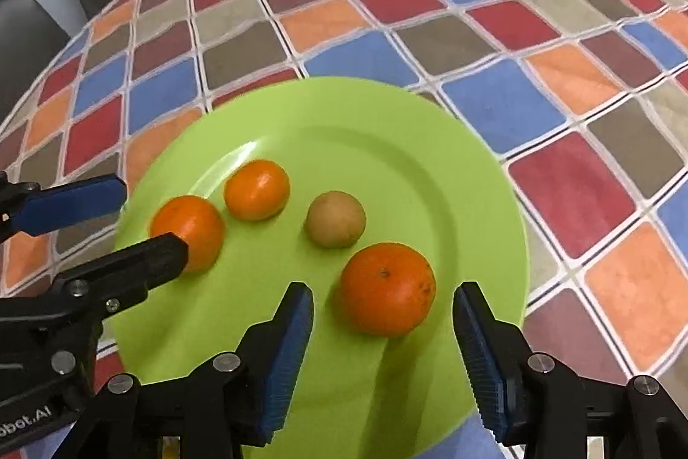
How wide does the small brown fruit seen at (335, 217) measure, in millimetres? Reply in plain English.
For the small brown fruit seen at (335, 217), the width is 28 millimetres.
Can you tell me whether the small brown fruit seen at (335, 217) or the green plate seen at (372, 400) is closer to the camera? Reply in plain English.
Looking at the small brown fruit seen at (335, 217) and the green plate seen at (372, 400), what sits nearer the lens is the green plate.
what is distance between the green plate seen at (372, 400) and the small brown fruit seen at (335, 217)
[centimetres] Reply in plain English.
distance from the green plate seen at (372, 400) to the small brown fruit seen at (335, 217) is roughly 8.3 centimetres
